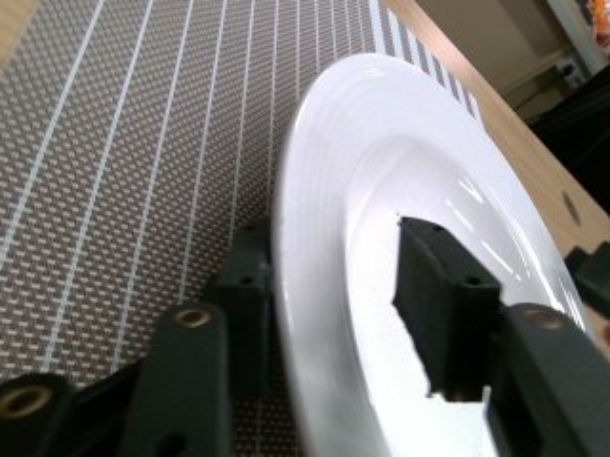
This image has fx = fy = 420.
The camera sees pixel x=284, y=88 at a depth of 16.8 cm.
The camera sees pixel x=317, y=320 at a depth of 7.6 cm.
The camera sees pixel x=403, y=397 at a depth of 13.2 cm.
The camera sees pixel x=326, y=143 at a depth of 9.5 cm.
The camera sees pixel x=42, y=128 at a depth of 9.5 cm.
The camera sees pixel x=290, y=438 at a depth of 9.6 cm.
